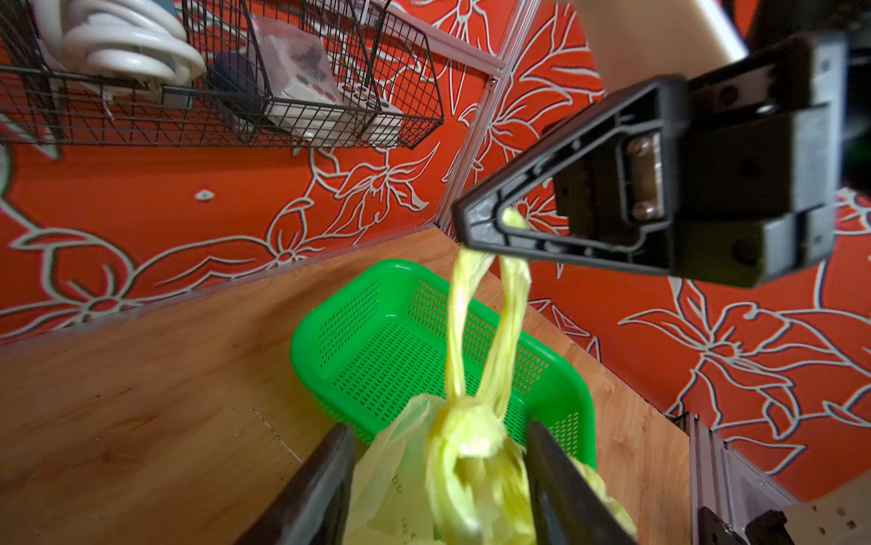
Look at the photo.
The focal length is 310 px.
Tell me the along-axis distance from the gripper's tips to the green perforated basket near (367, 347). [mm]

307

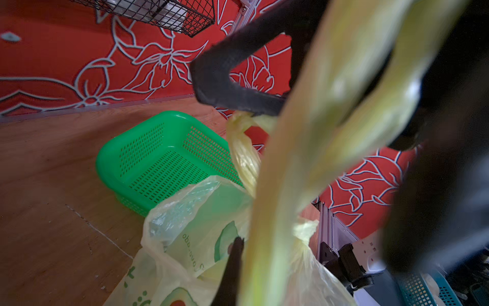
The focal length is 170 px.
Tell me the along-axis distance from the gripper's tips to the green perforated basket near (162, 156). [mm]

324

